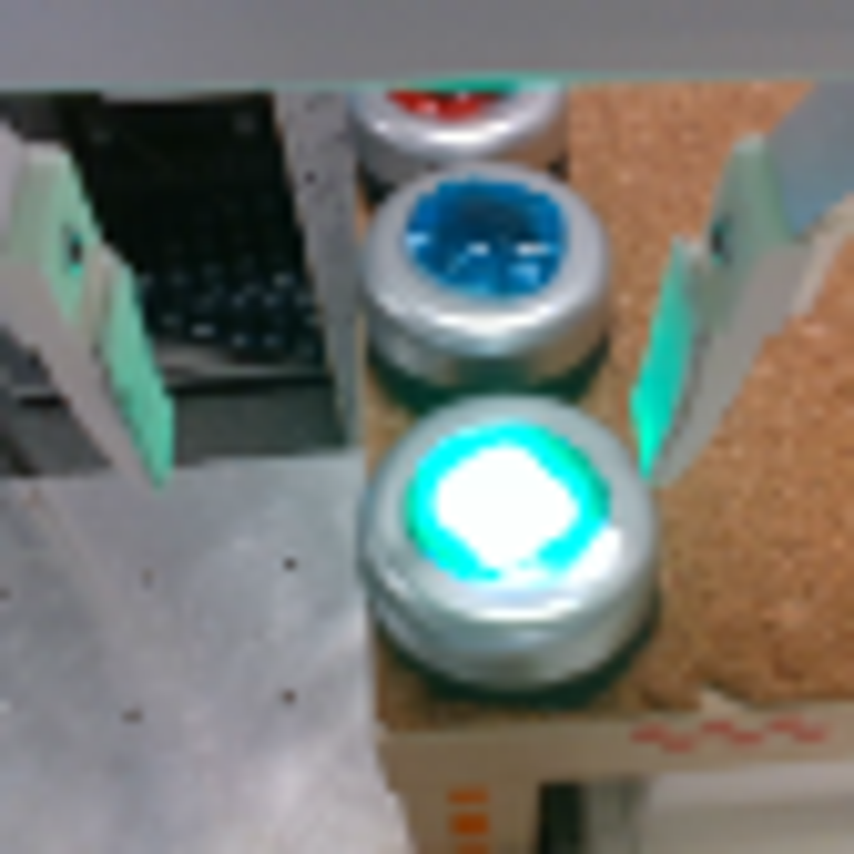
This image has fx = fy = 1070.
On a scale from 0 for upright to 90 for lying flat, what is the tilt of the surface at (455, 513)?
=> Around 80°.
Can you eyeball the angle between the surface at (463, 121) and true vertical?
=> Around 87°.
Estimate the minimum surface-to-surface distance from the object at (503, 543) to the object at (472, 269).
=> Around 1.7 centimeters.
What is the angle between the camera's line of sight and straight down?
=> Around 37°.
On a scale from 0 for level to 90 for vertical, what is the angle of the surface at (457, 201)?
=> Around 10°.
